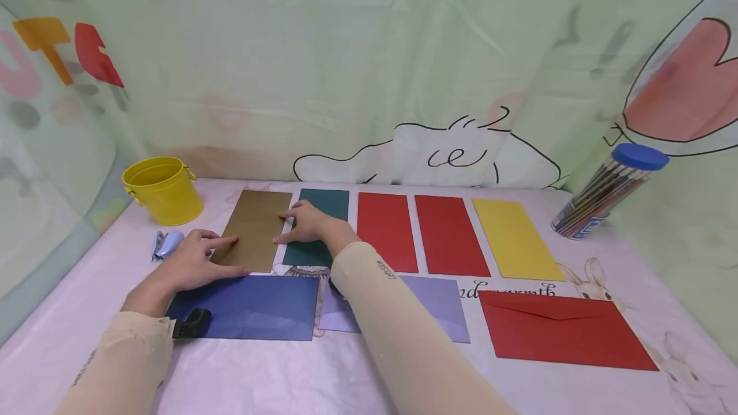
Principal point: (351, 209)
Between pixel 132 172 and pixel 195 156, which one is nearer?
pixel 132 172

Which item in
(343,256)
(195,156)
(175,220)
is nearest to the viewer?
(343,256)

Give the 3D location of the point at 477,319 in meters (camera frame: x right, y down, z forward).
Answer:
(0.191, 0.186, 0.419)

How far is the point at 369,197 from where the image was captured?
619mm

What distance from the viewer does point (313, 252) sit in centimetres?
50.1

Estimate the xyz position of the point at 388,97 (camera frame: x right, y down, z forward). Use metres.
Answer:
(0.062, -0.212, 0.477)

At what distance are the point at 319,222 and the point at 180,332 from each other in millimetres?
242

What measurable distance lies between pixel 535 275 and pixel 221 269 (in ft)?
1.723

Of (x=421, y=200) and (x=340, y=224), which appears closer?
(x=340, y=224)

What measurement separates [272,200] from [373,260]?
0.338m

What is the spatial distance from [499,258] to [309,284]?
0.347m

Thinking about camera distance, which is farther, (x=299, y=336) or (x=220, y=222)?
(x=220, y=222)

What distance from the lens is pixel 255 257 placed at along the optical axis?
488 millimetres

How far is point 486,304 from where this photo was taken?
0.437 meters

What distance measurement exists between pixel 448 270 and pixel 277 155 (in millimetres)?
430

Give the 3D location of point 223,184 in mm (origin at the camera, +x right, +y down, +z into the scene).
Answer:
(-294, -60, 628)

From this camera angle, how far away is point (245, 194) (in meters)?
0.606

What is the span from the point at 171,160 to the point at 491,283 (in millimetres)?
616

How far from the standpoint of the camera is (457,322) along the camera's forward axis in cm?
41.3

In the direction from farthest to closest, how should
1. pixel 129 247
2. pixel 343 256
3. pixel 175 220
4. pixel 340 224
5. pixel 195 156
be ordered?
pixel 195 156
pixel 175 220
pixel 129 247
pixel 340 224
pixel 343 256

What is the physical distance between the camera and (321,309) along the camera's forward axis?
42.0 centimetres

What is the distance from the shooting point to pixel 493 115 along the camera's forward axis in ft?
1.590

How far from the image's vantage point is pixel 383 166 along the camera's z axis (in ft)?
2.034
